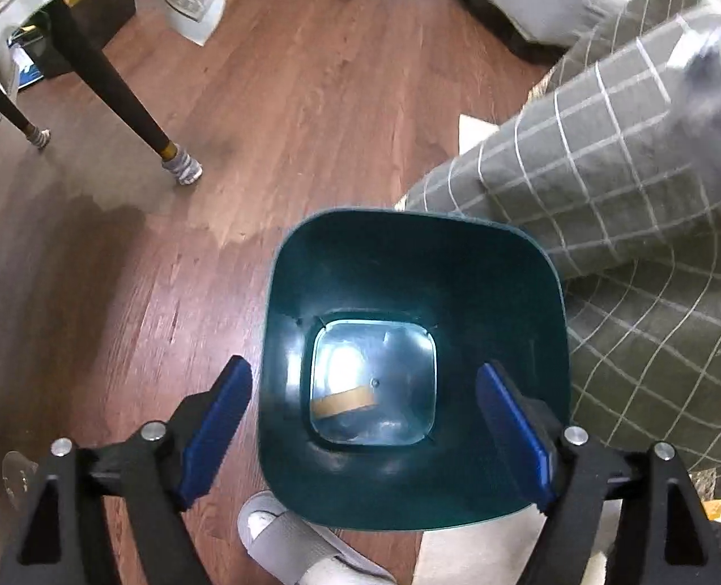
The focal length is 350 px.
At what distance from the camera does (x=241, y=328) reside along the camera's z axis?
497 mm

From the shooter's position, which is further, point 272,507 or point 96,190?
point 96,190

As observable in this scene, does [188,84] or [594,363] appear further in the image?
[188,84]

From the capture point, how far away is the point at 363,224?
266mm

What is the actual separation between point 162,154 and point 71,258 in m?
0.276

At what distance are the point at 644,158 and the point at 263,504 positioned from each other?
558 millimetres

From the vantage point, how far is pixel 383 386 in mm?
473

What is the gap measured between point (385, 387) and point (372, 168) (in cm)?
38.1

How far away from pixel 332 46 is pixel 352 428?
0.831 meters

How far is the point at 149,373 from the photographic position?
457 mm

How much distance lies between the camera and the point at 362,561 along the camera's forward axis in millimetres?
407

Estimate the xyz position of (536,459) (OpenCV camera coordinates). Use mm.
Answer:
(40, 39, 66)

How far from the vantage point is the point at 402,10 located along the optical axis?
0.796 m

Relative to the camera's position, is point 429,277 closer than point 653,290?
No

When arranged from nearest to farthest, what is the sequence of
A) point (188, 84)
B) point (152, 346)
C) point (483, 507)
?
point (483, 507) < point (152, 346) < point (188, 84)

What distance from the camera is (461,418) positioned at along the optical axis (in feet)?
1.329

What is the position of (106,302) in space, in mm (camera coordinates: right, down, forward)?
(-429, 25, 474)

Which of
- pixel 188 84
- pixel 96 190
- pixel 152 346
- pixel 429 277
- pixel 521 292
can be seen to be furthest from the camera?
pixel 188 84

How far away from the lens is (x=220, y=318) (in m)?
0.496

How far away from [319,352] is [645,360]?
0.398 m

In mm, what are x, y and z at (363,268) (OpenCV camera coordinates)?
(3, -25, 355)

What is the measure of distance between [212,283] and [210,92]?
44.9 cm

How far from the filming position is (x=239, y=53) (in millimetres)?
669
